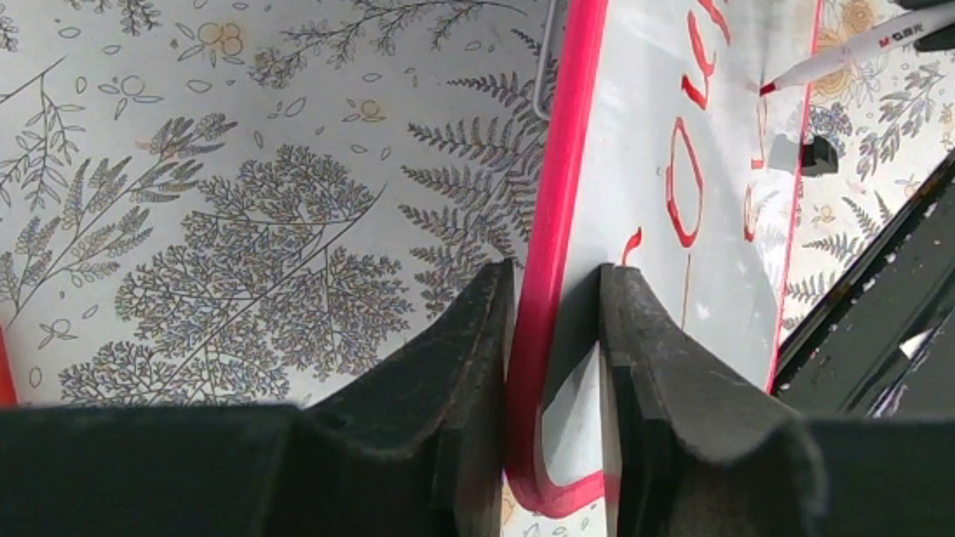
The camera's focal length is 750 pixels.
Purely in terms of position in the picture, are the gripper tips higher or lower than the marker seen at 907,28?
Lower
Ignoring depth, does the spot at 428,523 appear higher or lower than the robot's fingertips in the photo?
Lower
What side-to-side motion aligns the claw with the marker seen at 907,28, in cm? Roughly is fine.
Right 12 cm
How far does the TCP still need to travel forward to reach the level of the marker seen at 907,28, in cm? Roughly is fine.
13 cm
